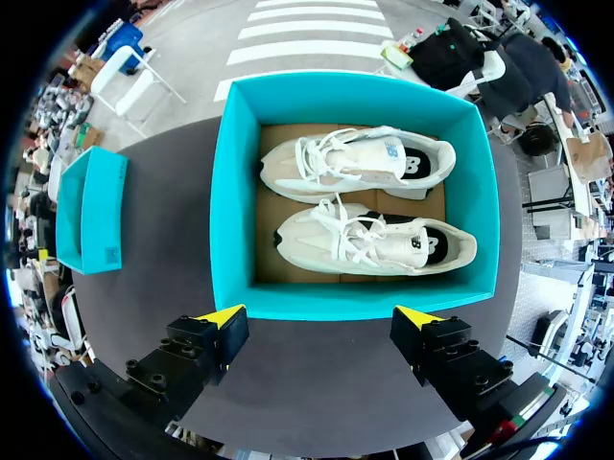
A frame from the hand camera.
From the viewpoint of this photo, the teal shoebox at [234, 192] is 241 millimeters away.
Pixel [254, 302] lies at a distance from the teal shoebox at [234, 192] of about 142 millimeters.
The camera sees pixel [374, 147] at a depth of 242 millimeters.
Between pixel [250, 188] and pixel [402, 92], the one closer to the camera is pixel [402, 92].
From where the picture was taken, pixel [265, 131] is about 327 millimeters away.
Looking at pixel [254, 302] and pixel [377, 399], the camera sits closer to pixel [254, 302].
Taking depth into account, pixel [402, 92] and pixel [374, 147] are 101 millimeters apart.
